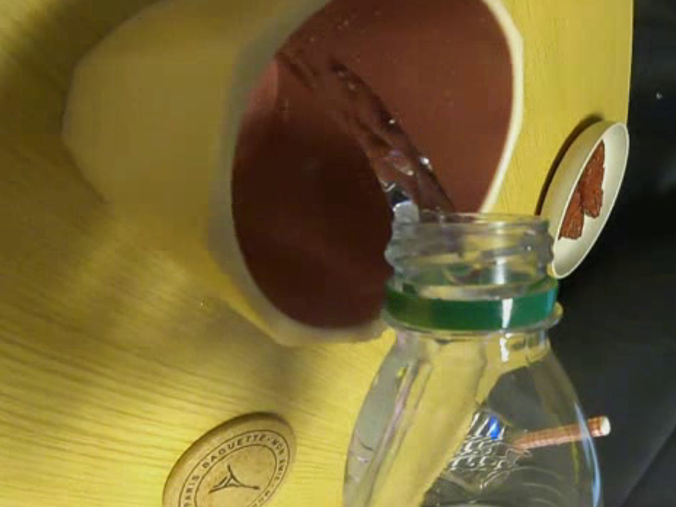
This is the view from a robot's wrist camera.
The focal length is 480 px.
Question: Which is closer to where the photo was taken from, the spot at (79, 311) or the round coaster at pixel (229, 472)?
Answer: spot at (79, 311)

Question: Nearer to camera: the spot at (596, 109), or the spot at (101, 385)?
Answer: spot at (101, 385)

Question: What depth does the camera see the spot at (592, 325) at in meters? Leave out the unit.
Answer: 0.562

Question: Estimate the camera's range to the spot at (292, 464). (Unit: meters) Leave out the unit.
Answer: 0.276

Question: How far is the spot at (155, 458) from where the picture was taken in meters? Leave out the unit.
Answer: 0.198

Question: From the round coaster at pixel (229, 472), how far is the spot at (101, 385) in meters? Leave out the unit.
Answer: 0.104

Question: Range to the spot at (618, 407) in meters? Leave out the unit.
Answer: 0.489

